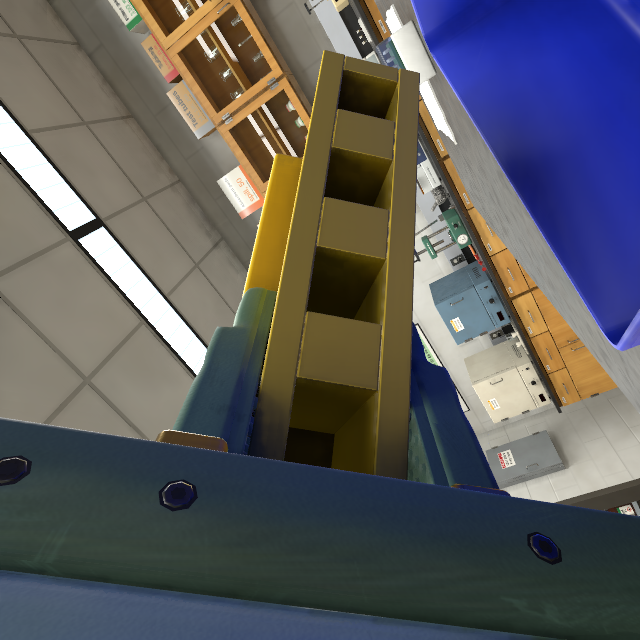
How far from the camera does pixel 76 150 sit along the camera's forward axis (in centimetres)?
285.9

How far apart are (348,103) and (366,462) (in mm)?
131

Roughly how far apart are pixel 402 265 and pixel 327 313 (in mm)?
41

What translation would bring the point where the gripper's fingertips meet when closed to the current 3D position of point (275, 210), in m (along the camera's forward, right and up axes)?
(0.038, -0.021, 0.050)

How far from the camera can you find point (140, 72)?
3506 millimetres

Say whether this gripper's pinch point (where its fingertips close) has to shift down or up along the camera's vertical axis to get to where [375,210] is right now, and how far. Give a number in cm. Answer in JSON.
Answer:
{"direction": "up", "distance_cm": 3.4}

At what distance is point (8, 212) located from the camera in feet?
7.213

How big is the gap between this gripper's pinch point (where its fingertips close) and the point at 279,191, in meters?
0.076

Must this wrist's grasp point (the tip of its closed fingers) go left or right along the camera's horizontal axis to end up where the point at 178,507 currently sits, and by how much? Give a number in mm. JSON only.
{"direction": "left", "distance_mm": 20}

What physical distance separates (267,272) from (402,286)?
0.241ft

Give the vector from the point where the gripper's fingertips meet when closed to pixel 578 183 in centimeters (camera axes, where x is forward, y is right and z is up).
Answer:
(1.5, 9.6, 5.4)

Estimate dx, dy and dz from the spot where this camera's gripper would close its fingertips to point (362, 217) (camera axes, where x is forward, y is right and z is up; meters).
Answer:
(-0.026, 0.010, 0.032)

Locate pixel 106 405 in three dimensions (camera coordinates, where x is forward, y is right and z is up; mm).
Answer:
(2191, -1064, -426)

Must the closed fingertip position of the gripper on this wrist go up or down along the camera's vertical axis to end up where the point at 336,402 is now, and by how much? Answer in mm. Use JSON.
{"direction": "down", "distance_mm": 20}

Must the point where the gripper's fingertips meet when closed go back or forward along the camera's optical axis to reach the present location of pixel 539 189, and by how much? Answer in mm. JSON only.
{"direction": "forward", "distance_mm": 21}

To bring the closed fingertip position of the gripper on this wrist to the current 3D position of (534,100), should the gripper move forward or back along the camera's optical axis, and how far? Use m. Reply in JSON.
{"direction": "forward", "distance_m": 0.030}

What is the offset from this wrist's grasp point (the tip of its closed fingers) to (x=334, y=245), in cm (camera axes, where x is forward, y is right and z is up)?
(-3.1, 0.2, 2.3)

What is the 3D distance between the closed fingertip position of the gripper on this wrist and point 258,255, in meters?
0.048

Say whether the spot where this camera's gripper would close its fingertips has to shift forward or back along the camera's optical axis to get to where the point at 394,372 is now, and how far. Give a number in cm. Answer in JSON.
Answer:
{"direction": "back", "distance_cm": 4.5}

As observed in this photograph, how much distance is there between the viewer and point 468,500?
66mm
